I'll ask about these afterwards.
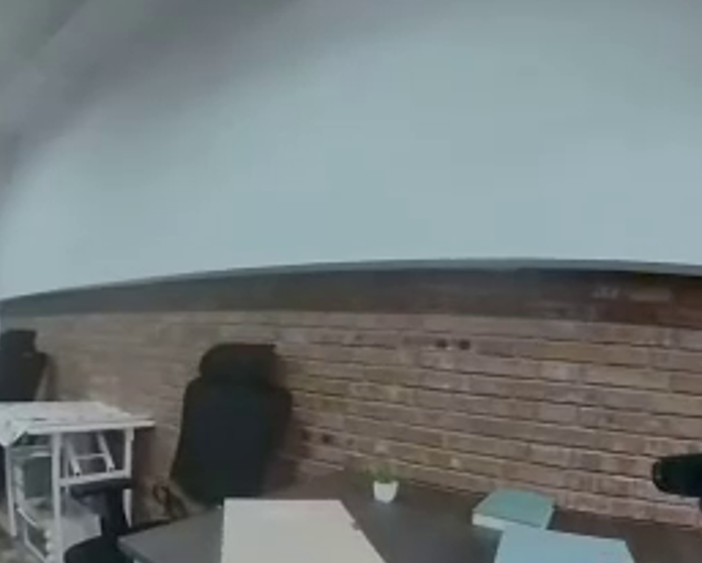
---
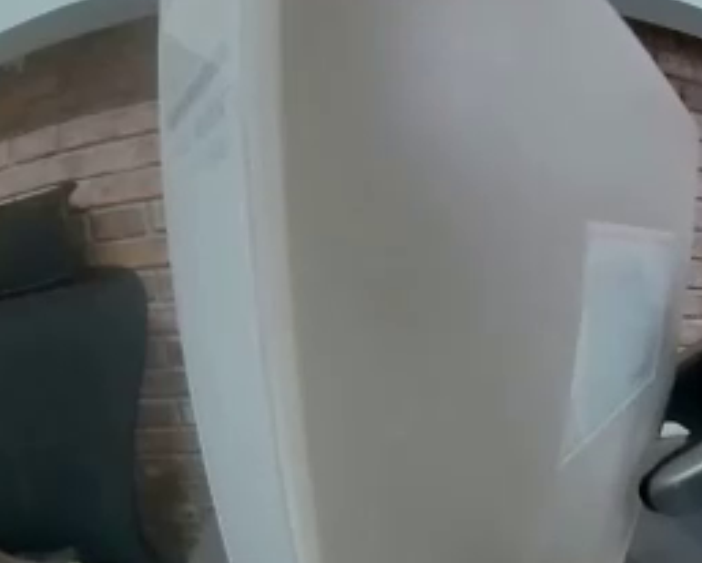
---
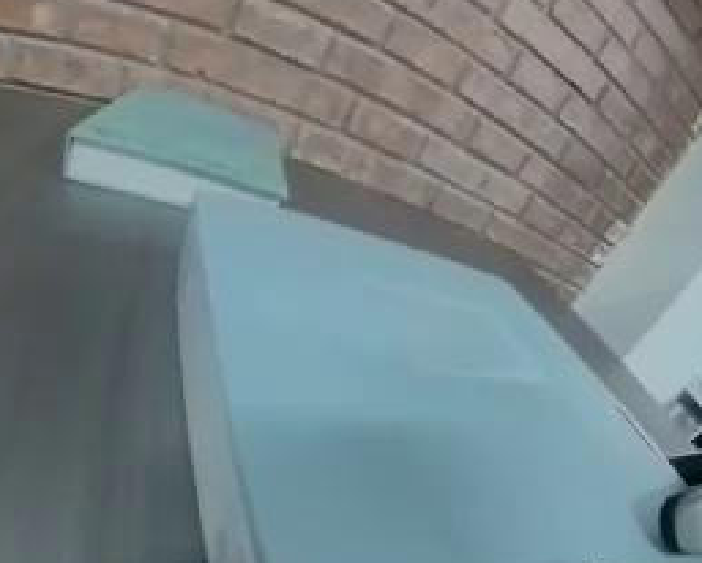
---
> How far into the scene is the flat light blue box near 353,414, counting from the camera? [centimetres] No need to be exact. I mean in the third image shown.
10
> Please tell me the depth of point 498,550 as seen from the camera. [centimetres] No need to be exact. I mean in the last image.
8
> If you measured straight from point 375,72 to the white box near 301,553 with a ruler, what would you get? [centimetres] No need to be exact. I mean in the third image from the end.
148
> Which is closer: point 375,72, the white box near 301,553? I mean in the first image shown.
white box near 301,553
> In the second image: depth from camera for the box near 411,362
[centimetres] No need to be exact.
6
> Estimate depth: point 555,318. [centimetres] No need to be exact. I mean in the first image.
109
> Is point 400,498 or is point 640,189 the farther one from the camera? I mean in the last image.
point 640,189
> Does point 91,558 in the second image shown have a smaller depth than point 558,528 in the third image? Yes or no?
no
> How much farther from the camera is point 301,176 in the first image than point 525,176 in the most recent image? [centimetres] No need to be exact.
81
